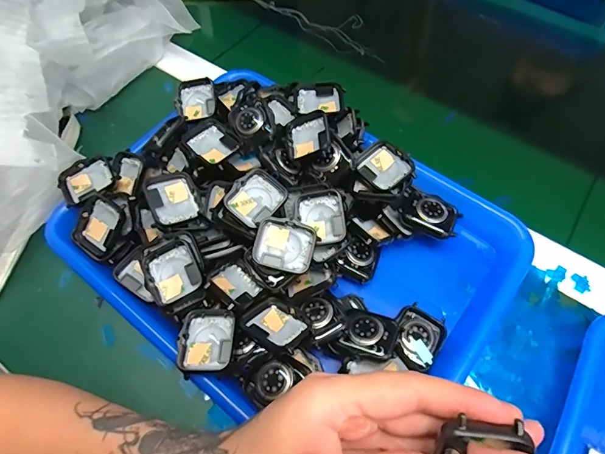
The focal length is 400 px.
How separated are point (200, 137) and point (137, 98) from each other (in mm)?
155

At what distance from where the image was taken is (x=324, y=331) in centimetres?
27.8

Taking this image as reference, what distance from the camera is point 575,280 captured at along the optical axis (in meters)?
0.32

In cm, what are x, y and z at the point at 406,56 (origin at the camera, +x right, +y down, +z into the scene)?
(23.9, -39.0, 90.4)

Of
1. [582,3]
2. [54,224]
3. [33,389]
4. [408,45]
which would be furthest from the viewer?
[408,45]

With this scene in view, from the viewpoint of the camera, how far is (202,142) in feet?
1.09

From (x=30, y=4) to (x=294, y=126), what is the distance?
23.7 centimetres

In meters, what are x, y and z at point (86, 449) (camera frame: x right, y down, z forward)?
(-0.113, 0.117, 0.208)

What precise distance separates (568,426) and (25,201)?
1.382 feet

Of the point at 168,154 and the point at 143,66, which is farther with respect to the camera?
the point at 143,66

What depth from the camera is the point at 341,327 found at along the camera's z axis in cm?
28.0

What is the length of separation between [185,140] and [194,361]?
0.17 m

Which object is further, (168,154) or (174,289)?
(168,154)

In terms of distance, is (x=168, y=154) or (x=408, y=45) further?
(x=408, y=45)

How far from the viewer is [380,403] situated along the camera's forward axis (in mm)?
169

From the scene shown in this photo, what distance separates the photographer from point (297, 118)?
0.34m

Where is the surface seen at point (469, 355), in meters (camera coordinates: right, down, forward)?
(0.115, 0.089, 0.273)

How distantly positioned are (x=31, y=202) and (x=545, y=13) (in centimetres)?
67.9

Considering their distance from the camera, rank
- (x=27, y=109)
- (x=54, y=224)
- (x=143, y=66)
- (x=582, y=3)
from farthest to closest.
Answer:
(x=582, y=3), (x=143, y=66), (x=54, y=224), (x=27, y=109)

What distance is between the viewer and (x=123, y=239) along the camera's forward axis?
319 millimetres

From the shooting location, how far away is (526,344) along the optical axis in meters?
0.30

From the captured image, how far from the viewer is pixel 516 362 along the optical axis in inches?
11.52

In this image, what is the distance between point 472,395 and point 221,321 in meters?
0.17
